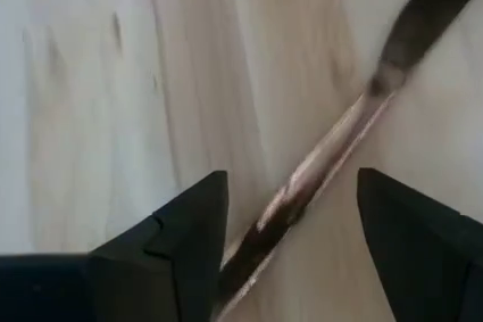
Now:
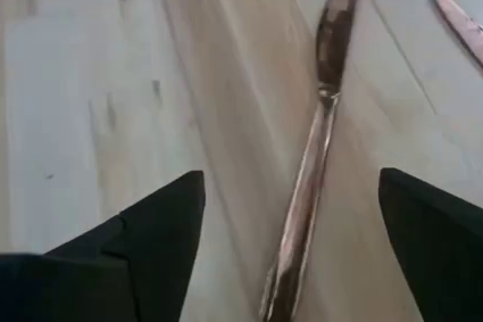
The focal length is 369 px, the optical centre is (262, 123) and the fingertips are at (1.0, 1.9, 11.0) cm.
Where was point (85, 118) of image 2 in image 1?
[21, 57]
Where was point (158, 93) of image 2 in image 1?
[118, 33]
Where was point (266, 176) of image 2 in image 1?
[242, 172]
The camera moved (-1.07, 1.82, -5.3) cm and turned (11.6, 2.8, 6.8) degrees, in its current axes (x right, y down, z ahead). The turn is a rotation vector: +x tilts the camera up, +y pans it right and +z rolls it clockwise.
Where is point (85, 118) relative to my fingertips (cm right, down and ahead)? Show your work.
Same point in image 1: (21, 57)
Lens distortion: small
Without the rotation = (21, 57) rotated by (-11.6, -2.8, -6.8) degrees = (-5, 162)
Shift in x = -5 - 85 = -90 px
Pixels from centre = -5 - 262 = -267 px
Depth = (focal length * move right - pixels from centre * move ahead) / shift = (369 * (-1.07) - (-267) * (-5.3)) / (-90) = (-394.83 - 1415.1) / (-90) = -1809.93 / (-90) = 20.1 cm
Right of the camera = (x - centre x) * depth / focal length = (85 - 262) * 20.1 / 369 = -9.6 cm
Down from the camera = (y - centre y) * depth / focal length = (118 - 123) * 20.1 / 369 = -0.3 cm
From the fingertips = (right, down, depth) - fingertips = (-9.6, -0.3, 20.1) - (1.0, 1.9, 11.0) = (-10.6, -2.2, 9.1) cm
If I closed now, would that point be between the fingertips? no
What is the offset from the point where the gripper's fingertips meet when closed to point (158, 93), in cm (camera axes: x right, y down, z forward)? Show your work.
Same point in image 1: (118, 33)
Lens distortion: small
Without the rotation = (118, 33) rotated by (-11.6, -2.8, -6.8) degrees = (95, 127)
Shift in x = 95 - 158 = -63 px
Pixels from centre = 95 - 262 = -167 px
Depth = (focal length * move right - pixels from centre * move ahead) / shift = (369 * (-1.07) - (-167) * (-5.3)) / (-63) = (-394.83 - 885.1) / (-63) = -1279.93 / (-63) = 20.3 cm
Right of the camera = (x - centre x) * depth / focal length = (158 - 262) * 20.3 / 369 = -5.7 cm
Down from the camera = (y - centre y) * depth / focal length = (93 - 123) * 20.3 / 369 = -1.7 cm
From the fingertips = (right, down, depth) - fingertips = (-5.7, -1.7, 20.3) - (1.0, 1.9, 11.0) = (-6.7, -3.6, 9.3) cm
If I closed now, would that point be between the fingertips? no
